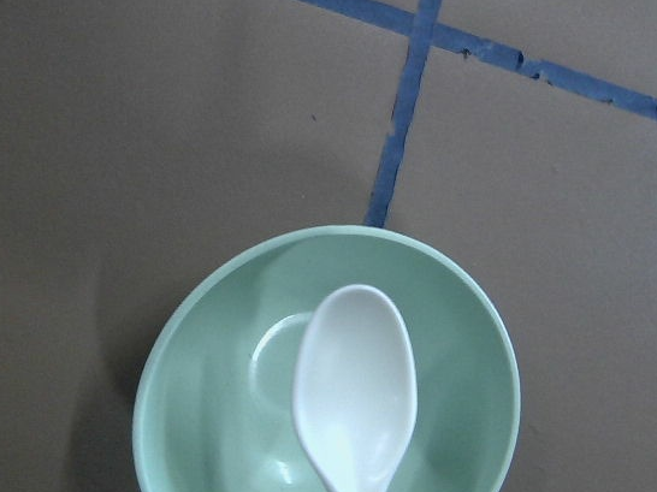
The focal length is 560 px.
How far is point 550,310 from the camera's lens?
0.882ft

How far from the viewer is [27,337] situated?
21.5 centimetres

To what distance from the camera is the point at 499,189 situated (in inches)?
10.09

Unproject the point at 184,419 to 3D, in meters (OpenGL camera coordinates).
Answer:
(-0.053, -0.064, -0.206)

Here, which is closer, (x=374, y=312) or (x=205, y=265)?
(x=374, y=312)

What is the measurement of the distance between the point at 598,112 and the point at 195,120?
18.4 cm

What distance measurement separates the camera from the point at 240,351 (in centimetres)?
22.4

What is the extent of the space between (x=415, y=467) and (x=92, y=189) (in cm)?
17.2

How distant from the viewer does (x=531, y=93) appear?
25.5cm

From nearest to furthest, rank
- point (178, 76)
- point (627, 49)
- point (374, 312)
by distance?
1. point (374, 312)
2. point (178, 76)
3. point (627, 49)

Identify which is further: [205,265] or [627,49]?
[627,49]

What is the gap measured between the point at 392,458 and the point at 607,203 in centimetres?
18.5

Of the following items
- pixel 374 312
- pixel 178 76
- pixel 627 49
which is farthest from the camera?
pixel 627 49

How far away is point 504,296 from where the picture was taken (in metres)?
0.262

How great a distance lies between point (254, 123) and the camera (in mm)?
228

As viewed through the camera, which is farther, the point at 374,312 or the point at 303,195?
the point at 303,195

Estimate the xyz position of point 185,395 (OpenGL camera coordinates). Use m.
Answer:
(-0.053, -0.055, -0.206)

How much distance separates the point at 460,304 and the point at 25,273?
166mm

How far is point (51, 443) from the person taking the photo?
221 millimetres

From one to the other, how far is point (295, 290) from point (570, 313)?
13.9 centimetres

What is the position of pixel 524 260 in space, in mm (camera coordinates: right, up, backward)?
(91, -7, -263)

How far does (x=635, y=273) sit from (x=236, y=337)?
198mm

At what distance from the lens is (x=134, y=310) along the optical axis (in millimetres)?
224
